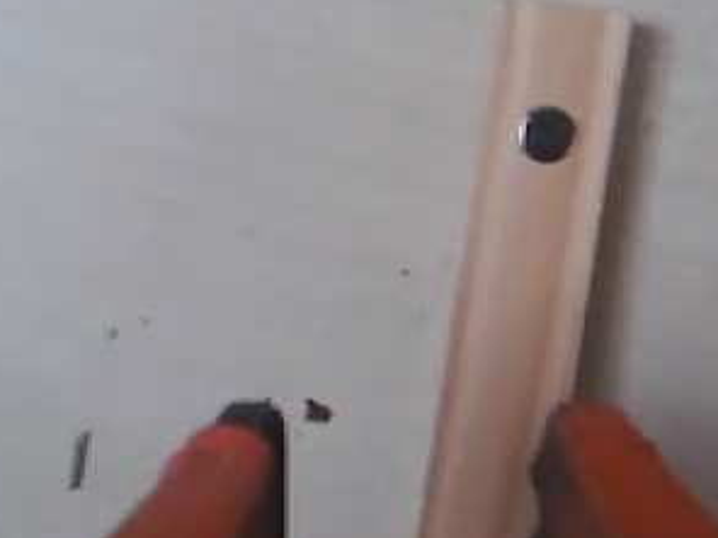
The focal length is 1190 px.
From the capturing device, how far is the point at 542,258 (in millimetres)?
154

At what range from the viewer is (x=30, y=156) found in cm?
17.1

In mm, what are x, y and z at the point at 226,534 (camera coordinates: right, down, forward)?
(-10, 19, 91)

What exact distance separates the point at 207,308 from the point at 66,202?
2.5 cm

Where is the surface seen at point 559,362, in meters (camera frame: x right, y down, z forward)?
(0.026, 0.012, 0.155)

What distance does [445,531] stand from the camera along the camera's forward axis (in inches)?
6.24

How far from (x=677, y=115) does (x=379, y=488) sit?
0.065 m

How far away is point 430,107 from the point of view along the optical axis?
0.530 ft

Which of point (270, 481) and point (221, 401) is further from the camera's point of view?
point (221, 401)

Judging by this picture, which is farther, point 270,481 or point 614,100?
point 614,100

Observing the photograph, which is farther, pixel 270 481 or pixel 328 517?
pixel 328 517

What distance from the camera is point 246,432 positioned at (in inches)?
4.25

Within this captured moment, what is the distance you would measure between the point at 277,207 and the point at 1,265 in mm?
40

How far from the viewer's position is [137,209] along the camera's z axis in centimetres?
16.9

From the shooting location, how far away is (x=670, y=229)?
159mm

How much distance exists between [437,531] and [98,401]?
51 mm

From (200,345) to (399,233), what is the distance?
32 millimetres

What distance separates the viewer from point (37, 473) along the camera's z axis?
174mm

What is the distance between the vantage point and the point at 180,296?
0.555 feet

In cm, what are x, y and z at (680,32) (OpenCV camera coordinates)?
(4.3, -3.2, 15.7)

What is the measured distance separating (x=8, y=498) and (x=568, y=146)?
3.65 inches
